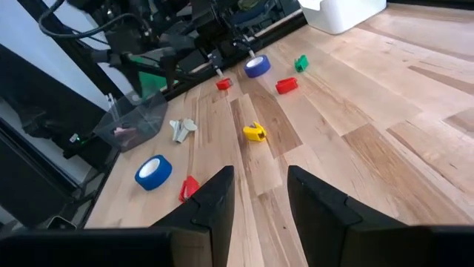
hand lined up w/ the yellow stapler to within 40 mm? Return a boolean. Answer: False
